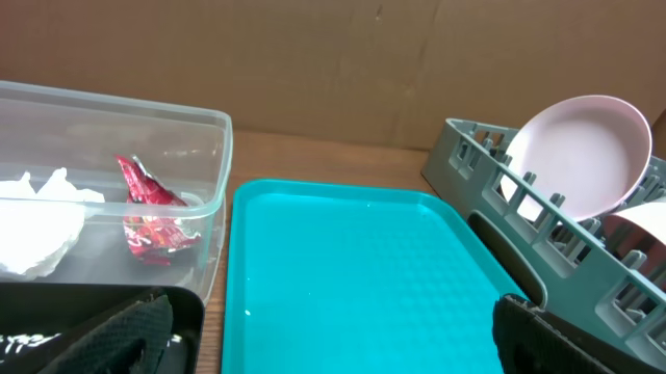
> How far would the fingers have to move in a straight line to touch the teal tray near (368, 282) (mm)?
about 256 mm
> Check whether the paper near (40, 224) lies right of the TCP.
nope
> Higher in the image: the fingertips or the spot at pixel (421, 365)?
the fingertips
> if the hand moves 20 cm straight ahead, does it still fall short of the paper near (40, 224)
nope
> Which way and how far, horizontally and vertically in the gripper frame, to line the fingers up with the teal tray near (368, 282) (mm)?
right by 35 mm and down by 164 mm
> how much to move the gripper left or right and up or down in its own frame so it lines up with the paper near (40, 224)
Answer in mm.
left by 184 mm and down by 41 mm
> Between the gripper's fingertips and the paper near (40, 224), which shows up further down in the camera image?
the gripper's fingertips
